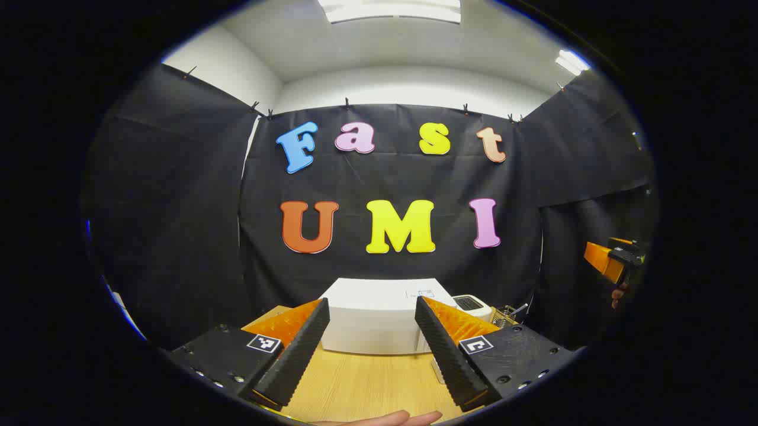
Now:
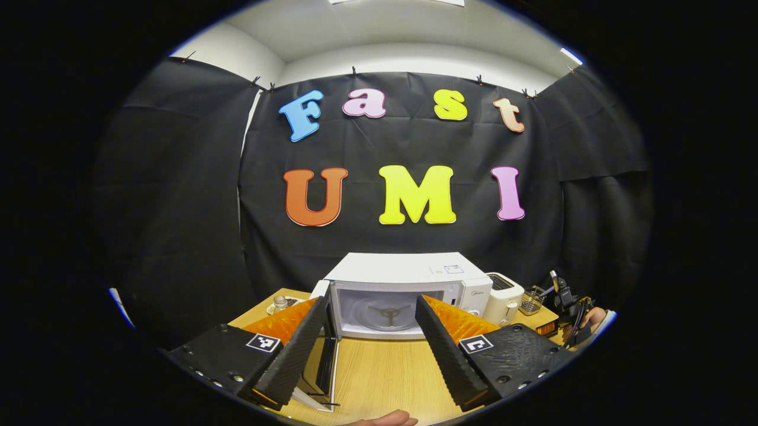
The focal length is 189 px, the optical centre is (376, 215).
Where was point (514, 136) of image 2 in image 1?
[495, 166]
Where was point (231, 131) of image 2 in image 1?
[231, 157]
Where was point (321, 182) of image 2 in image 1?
[314, 214]
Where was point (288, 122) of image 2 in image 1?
[284, 154]
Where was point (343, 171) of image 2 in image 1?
[335, 204]
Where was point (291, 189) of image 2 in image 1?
[287, 218]
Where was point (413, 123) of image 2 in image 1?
[399, 159]
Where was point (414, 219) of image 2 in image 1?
[397, 248]
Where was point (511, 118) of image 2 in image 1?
[493, 148]
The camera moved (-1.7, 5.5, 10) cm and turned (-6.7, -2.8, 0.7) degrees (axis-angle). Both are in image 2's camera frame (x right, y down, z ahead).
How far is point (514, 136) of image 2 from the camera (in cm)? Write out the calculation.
Same point in image 1: (495, 166)
Lens distortion: too large to triangulate
Depth by eye: about 73.0 cm
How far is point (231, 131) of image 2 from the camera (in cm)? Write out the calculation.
Same point in image 1: (231, 157)
Lens distortion: too large to triangulate
Depth by eye: about 63.4 cm
